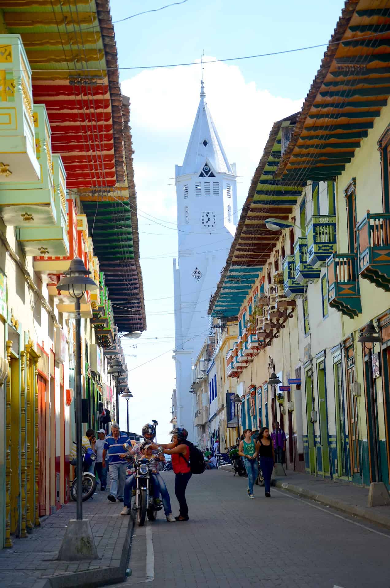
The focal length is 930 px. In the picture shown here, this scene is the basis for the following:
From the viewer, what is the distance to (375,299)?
19.9m

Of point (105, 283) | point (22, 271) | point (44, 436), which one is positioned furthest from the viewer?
point (105, 283)

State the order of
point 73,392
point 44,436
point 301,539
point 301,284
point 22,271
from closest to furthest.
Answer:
point 301,539 < point 22,271 < point 44,436 < point 73,392 < point 301,284

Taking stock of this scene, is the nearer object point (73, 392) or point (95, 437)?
point (73, 392)

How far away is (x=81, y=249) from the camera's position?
20625mm

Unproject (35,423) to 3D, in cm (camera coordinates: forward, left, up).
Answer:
(1566, 269, -218)

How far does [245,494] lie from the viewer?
22.4 meters

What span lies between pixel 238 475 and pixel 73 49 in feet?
76.4

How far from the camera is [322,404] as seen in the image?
2770 centimetres

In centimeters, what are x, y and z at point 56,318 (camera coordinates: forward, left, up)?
(2028, 302, -54)

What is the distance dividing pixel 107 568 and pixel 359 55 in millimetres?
10535

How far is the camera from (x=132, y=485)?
16.2 metres

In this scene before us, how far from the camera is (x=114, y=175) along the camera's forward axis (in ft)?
64.6

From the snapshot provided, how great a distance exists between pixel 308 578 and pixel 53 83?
9391mm

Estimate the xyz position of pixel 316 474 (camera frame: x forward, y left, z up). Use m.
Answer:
(27.94, -3.67, -5.45)

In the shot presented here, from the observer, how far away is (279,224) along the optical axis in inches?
1165

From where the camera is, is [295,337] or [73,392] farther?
[295,337]

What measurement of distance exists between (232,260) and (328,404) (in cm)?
1172

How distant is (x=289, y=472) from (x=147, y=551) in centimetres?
2043

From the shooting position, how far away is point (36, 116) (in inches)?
493

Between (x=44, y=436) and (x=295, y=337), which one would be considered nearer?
(x=44, y=436)

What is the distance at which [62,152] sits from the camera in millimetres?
18109

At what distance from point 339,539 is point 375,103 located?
9676 millimetres
